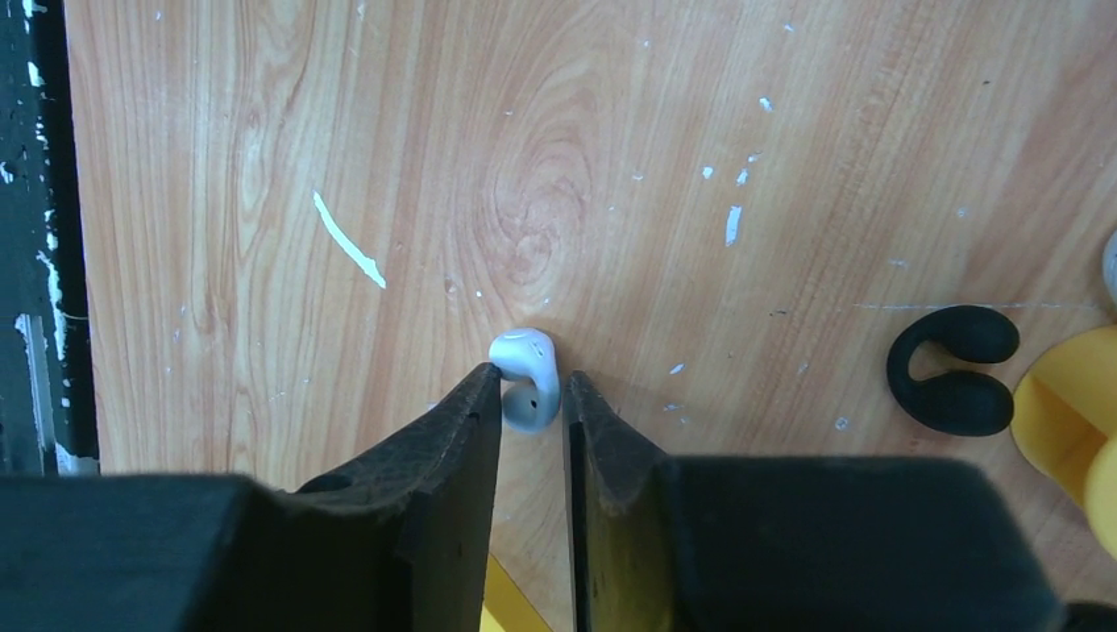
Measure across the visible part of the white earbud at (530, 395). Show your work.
Actual size: about 2.8 cm
Edges: (516, 330), (539, 431)
Size in the image = sqrt((539 - 516)^2 + (431 - 330)^2) = 104 px
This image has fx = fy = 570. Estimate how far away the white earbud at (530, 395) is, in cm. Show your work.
Depth = focal length * actual size / size in the image = 570 * 2.8 / 104 = 15.3 cm
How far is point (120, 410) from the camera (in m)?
0.22
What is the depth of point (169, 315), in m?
0.20
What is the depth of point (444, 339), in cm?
16.3
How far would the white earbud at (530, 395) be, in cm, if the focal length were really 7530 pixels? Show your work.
Depth = focal length * actual size / size in the image = 7530 * 2.8 / 104 = 202.7 cm
